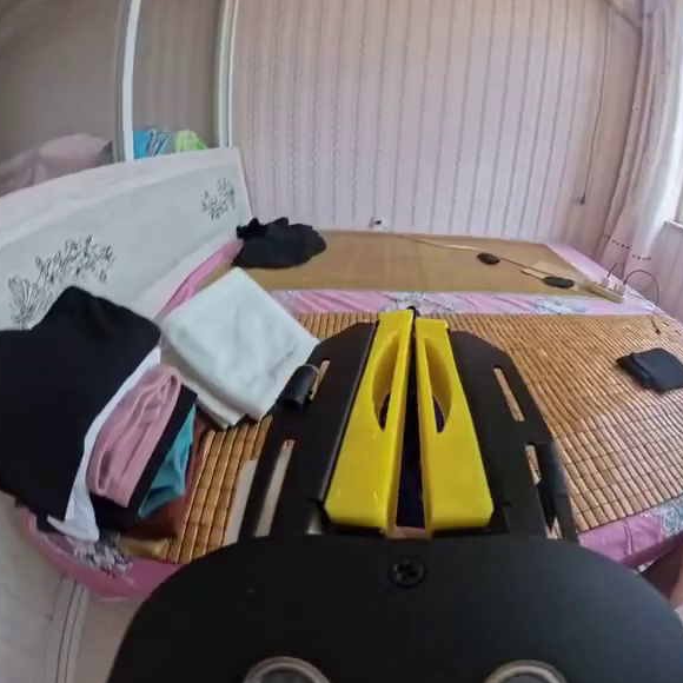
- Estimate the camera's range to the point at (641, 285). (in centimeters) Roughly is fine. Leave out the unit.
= 174
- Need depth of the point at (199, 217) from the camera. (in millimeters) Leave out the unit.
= 1494
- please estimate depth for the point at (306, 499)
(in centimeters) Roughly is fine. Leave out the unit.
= 7
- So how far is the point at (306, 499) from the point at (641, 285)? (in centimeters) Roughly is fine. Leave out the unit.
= 276
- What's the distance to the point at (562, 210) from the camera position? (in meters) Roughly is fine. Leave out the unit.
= 1.98
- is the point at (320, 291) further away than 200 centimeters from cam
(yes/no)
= No
